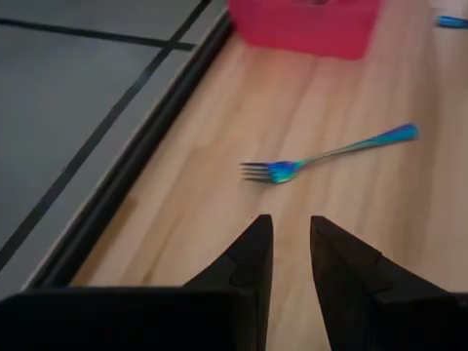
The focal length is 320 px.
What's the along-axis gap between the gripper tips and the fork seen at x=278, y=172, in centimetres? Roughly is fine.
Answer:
19 centimetres.
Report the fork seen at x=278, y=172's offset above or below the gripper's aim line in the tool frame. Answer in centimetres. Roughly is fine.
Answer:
Down: 4 centimetres.
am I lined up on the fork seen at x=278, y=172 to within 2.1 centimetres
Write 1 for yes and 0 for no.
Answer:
0
